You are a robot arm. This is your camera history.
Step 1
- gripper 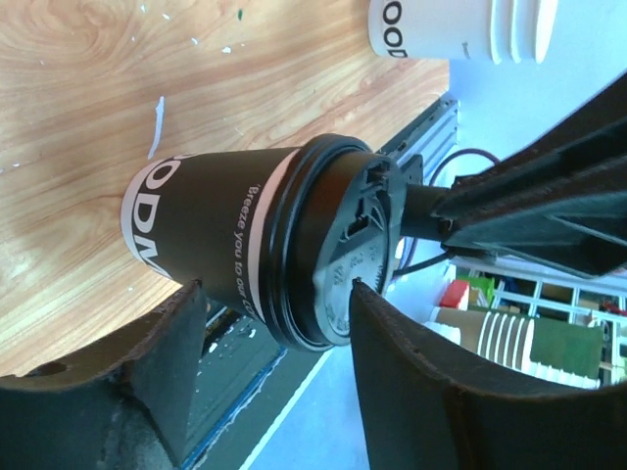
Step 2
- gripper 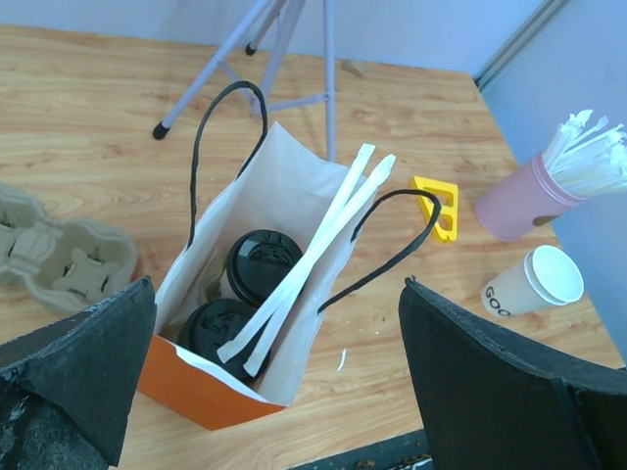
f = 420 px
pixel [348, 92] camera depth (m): 0.853
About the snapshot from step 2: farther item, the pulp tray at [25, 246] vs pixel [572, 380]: pulp tray at [25, 246]
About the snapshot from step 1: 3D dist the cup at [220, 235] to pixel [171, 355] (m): 0.063
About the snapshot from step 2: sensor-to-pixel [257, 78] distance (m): 0.764
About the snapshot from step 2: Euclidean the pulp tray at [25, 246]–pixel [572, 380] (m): 0.494
